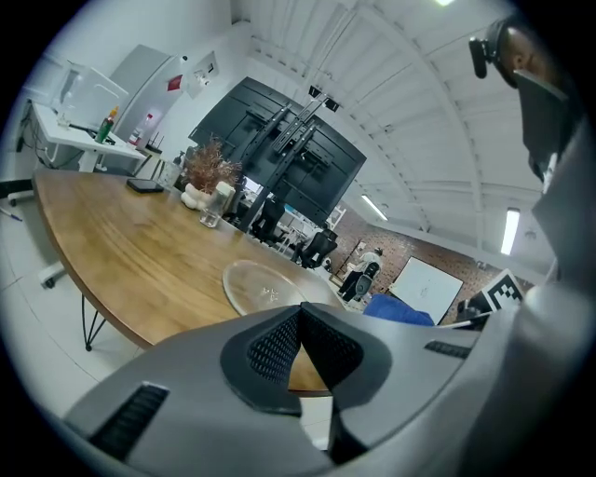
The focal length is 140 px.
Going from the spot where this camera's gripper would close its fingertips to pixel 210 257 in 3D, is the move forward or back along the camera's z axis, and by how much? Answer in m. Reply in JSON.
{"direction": "forward", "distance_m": 0.204}

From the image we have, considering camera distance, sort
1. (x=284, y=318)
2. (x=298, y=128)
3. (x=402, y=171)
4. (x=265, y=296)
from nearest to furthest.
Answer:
(x=284, y=318) → (x=265, y=296) → (x=298, y=128) → (x=402, y=171)

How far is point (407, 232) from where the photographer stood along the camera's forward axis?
3.73 m

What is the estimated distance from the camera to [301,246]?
10.096 ft

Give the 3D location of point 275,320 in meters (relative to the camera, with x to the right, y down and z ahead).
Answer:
(-0.015, 0.051, 0.078)

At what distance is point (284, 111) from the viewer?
0.72m

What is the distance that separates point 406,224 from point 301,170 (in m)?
4.43

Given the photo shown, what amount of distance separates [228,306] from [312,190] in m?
0.88

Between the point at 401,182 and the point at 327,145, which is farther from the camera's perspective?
the point at 401,182

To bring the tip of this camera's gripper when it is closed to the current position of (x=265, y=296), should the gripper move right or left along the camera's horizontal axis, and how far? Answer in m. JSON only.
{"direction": "left", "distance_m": 0.088}

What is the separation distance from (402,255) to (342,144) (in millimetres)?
3957

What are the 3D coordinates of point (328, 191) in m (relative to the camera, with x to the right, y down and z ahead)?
(0.205, -0.325, 0.977)

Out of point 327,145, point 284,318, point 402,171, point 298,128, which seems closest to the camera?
point 284,318

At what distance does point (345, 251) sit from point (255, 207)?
4.36 meters

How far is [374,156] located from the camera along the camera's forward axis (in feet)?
7.70

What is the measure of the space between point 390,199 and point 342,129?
2.42 meters

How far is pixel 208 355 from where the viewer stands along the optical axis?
42mm

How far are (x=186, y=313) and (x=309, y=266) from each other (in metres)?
2.78

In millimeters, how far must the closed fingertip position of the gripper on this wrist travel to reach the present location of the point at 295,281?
429

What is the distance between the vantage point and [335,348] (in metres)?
0.06

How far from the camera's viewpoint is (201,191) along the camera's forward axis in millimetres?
462

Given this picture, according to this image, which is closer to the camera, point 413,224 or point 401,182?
point 401,182

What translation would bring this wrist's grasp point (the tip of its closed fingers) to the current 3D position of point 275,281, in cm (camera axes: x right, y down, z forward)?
(-8.1, 8.1, 29.2)

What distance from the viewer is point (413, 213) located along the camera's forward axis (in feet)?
10.86

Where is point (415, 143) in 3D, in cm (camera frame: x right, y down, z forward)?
(180.6, -144.5, 158.1)

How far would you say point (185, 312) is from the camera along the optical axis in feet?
0.50

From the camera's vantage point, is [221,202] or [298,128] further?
[298,128]
